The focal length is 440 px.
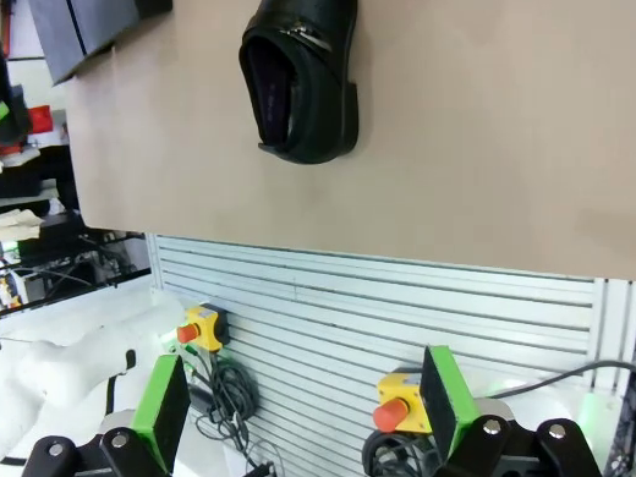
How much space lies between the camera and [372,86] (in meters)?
0.416

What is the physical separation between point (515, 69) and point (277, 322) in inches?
24.48

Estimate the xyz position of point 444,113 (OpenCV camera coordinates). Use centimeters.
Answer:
(11.4, -11.1, 37.6)

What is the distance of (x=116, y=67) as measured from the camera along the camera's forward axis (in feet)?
2.427

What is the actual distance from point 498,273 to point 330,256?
0.873 feet

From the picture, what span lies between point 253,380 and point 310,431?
16.8 centimetres

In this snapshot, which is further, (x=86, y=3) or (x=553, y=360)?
(x=86, y=3)

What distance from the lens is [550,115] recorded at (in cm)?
31.4

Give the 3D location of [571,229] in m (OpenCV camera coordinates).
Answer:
(0.209, -0.007, 0.324)

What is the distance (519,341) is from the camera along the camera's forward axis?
1.671 ft

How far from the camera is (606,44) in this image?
0.877 feet

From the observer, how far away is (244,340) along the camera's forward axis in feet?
2.954

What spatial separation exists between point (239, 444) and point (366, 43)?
881 mm

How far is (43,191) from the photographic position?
69.25 inches

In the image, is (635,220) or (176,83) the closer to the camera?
(635,220)

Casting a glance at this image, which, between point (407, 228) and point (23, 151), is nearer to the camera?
point (407, 228)

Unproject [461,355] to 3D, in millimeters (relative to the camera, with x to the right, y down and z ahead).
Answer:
(196, 159, 570)

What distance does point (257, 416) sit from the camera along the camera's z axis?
938mm

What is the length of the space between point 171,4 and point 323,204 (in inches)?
16.00

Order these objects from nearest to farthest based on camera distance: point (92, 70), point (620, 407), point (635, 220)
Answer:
1. point (635, 220)
2. point (620, 407)
3. point (92, 70)

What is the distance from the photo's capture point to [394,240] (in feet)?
1.451

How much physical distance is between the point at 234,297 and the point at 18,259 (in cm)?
234.8

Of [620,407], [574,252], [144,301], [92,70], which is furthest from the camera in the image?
[144,301]
